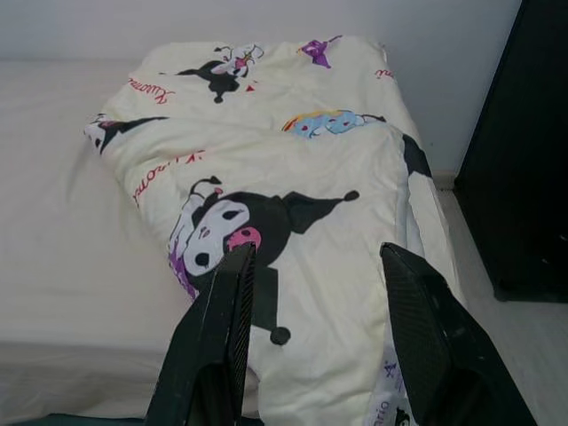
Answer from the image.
Which lies at the greater depth: the spot at column 369, row 139 or the spot at column 422, row 334?
It's the spot at column 369, row 139.

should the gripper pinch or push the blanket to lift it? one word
Pinch

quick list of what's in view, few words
Cartoon-print blanket, bed, wall, dark furniture, floor, gripper

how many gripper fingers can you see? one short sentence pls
There are two gripper fingers in view.

If you measured straight from the printed cloth near column 293, row 214 to the spot at column 201, row 81 with a ruler, what would you get?
roughly 535 mm

Now determine: the spot at column 201, row 81 or the printed cloth near column 293, row 214, which is farther from the camera?
The spot at column 201, row 81 is further.

